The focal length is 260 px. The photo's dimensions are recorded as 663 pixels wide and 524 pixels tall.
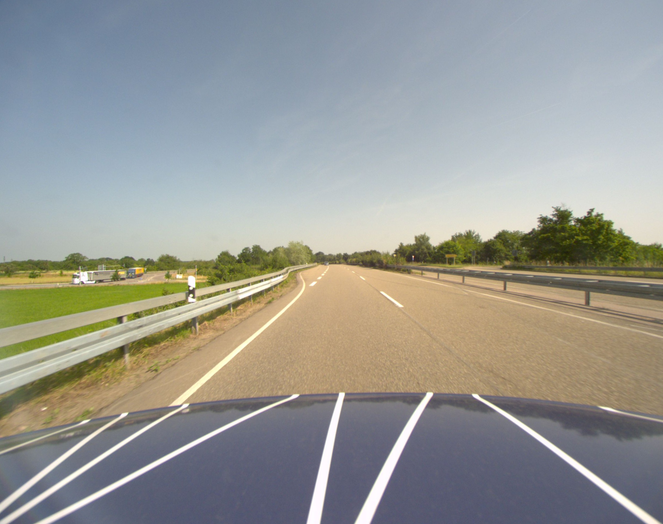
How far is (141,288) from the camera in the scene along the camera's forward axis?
244 feet

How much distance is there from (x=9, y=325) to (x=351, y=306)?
4235cm

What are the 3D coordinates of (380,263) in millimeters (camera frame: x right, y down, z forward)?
(8143, 284, 42076)

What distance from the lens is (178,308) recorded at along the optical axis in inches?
217

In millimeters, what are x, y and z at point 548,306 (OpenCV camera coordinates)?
(7123, 1453, 8177)

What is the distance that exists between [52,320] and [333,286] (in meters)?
38.9

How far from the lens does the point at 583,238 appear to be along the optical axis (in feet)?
93.2

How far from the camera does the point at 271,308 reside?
9572 millimetres

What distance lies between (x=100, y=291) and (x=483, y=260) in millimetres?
104064

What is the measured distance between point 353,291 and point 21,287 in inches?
3982

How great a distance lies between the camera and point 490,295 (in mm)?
10569

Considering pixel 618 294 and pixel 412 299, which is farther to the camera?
pixel 412 299

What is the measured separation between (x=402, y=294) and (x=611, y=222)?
1326 inches

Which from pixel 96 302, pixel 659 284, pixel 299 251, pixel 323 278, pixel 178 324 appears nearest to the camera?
pixel 178 324

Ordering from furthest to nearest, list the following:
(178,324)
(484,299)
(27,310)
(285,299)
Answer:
(27,310)
(285,299)
(484,299)
(178,324)

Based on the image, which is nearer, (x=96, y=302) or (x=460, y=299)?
(x=460, y=299)

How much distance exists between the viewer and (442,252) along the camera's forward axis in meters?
57.4

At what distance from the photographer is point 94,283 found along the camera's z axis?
82.6m

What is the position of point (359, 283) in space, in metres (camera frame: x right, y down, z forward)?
(2.01, 1.51, 18.55)

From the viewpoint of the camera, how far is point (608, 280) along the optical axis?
1694 centimetres

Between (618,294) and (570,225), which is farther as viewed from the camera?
(570,225)

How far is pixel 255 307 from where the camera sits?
10218mm

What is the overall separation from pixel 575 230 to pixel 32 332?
6159 cm
